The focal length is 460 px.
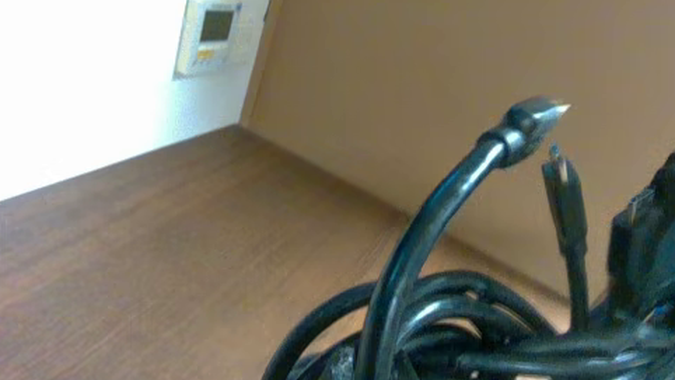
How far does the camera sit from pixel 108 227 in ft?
2.001

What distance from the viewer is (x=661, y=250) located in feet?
0.493

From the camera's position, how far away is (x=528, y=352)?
109mm

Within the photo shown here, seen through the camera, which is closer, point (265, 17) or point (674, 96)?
point (674, 96)

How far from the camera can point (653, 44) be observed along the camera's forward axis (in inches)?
26.78

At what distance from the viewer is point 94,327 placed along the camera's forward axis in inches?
18.69

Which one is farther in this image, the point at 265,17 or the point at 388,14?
the point at 265,17

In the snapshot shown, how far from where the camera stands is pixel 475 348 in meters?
0.111

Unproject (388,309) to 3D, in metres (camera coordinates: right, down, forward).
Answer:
(0.009, 0.021, 0.079)

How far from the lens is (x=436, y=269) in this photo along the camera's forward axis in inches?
30.78

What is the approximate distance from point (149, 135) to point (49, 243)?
0.904 feet

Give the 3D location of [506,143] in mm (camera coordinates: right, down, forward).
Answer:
(33, -9, 88)

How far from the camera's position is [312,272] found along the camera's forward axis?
2.193 feet

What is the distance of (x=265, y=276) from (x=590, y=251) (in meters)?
0.598

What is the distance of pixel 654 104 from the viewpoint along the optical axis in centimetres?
70.2

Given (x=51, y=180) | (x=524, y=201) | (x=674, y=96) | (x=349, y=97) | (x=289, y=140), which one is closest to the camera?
(x=51, y=180)

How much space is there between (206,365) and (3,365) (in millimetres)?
170

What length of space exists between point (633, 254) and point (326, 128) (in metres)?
0.832

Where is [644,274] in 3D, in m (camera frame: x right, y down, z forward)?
(0.106, 0.029, 0.146)

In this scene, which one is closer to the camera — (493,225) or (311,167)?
(493,225)

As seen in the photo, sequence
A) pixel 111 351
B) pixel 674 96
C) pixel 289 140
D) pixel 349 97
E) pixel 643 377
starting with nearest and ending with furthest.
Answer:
pixel 643 377
pixel 111 351
pixel 674 96
pixel 349 97
pixel 289 140

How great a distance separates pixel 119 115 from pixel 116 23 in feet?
0.457

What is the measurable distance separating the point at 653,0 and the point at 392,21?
1.383ft
